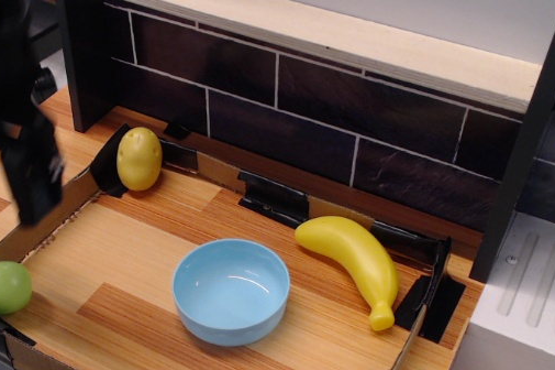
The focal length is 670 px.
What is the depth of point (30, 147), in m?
0.325
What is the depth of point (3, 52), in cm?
32.1
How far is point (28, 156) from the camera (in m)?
0.326
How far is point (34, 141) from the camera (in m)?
0.326
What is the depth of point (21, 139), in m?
0.328
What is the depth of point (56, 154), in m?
0.330
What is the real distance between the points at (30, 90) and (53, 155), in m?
0.037
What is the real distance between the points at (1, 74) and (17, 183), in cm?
5.3
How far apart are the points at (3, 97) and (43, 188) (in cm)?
5.2
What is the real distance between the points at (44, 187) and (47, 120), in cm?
5.0
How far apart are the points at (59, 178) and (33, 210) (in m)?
0.022
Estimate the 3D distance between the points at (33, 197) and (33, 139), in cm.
3.1
